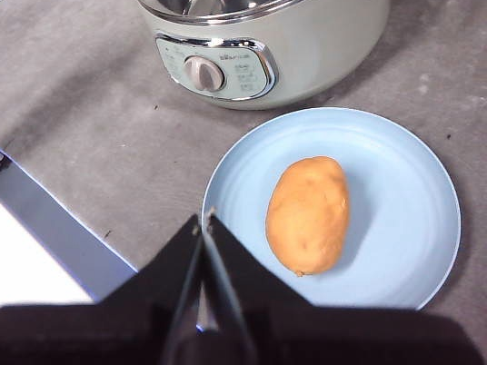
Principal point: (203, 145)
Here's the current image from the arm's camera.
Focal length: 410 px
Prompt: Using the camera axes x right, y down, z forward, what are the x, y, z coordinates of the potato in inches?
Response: (3.0, 1.9, 11.8)

